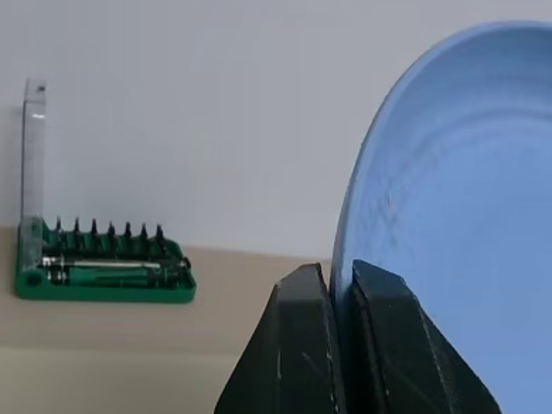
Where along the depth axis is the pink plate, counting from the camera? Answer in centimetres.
no pink plate visible
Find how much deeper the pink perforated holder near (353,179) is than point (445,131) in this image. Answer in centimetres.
not visible
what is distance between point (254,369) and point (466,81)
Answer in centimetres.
11.0
